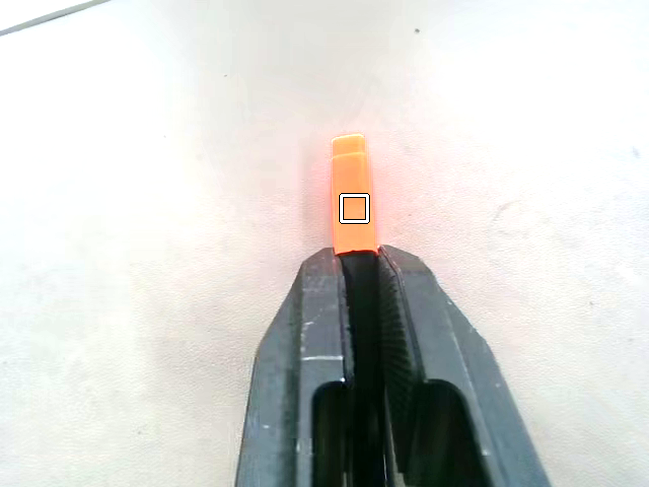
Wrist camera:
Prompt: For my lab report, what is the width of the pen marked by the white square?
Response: 10 mm

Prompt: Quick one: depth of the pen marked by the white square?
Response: 96 mm

